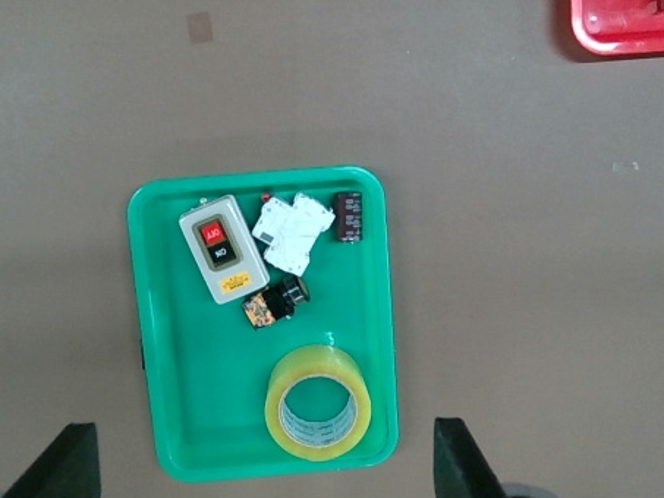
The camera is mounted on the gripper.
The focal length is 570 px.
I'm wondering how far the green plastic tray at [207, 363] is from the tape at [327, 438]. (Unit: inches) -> Approx. 6.1 inches
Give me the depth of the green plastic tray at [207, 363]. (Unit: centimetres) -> Approx. 63.1 centimetres
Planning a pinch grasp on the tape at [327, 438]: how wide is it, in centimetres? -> Approx. 10.8 centimetres
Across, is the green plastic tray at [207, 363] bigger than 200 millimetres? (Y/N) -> Y
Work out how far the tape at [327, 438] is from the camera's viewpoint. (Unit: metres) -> Approx. 0.607 metres
